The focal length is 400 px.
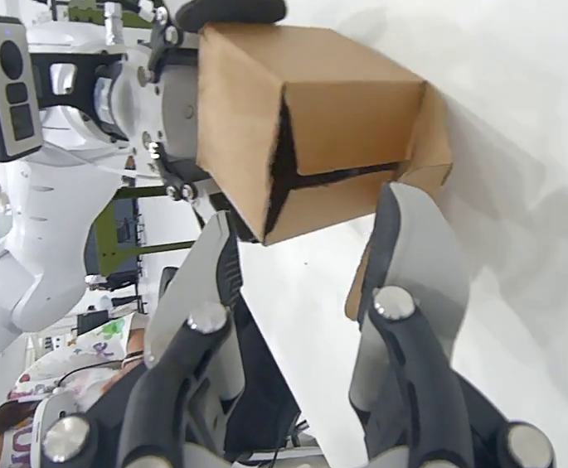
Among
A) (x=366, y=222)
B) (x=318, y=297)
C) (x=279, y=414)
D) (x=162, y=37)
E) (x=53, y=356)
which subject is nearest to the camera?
(x=162, y=37)

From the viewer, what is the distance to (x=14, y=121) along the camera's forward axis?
0.201 metres

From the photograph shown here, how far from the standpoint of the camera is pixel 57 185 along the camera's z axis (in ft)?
1.271

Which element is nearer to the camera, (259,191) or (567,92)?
(567,92)

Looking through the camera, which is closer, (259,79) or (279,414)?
(259,79)

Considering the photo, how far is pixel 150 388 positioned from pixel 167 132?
19.0 cm

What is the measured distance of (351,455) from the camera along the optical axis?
32.7 cm

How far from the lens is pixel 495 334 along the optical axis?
16.8 centimetres

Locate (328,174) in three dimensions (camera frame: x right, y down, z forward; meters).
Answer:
(0.020, -0.029, 0.185)

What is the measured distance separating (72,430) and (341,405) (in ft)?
0.958

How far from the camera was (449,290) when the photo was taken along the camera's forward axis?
9.2 cm

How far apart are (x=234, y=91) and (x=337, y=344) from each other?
21.9 centimetres

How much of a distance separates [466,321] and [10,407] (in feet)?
3.470

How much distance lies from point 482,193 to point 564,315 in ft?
0.186

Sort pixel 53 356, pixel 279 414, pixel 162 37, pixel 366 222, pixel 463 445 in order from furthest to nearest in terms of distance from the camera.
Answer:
pixel 53 356 > pixel 279 414 > pixel 366 222 > pixel 162 37 > pixel 463 445

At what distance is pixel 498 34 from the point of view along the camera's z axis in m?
0.139

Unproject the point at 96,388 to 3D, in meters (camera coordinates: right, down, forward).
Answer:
(-0.426, 0.346, 0.927)

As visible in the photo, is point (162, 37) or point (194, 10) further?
point (162, 37)

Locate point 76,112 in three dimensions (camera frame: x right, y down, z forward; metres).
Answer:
(-0.151, -0.089, 0.288)

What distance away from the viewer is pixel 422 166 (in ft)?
0.578

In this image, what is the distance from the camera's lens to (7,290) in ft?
1.547

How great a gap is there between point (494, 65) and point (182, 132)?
17.4 centimetres

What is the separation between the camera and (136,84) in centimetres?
24.9
